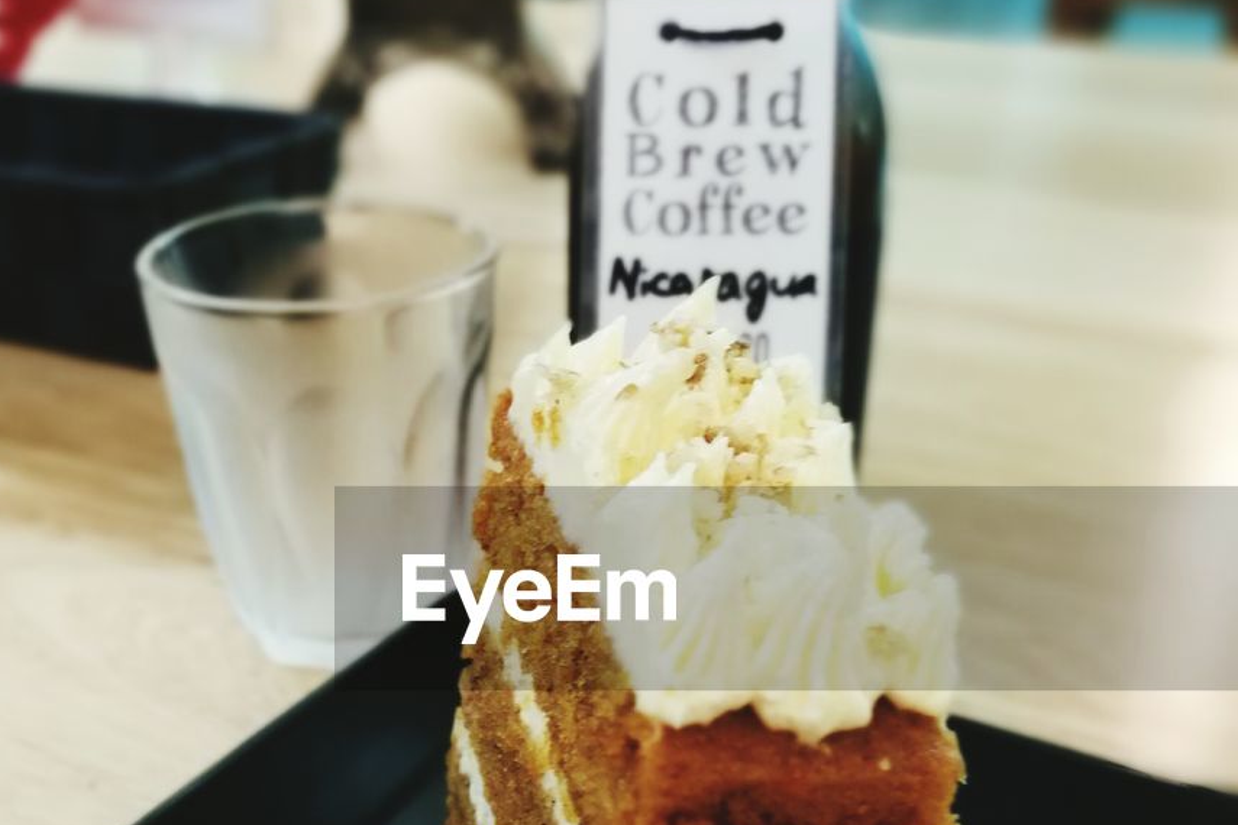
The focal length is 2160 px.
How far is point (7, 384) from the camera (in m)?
0.550
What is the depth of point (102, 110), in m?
0.580
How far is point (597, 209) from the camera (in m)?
0.436
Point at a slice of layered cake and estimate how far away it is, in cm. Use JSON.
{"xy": [700, 804], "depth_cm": 29.0}
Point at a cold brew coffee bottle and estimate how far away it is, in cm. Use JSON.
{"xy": [733, 109], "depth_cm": 42.9}
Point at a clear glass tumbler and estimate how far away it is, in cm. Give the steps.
Position in the image: (316, 387)
Endpoints: (283, 660), (342, 204)
Span in pixels = √((342 - 283)² + (660 - 204)²) = 460 px
Actual span ≈ 9.1 cm
Depth = focal length × actual span / span in pixels = 2160 × 9.1 / 460 = 42.7 cm
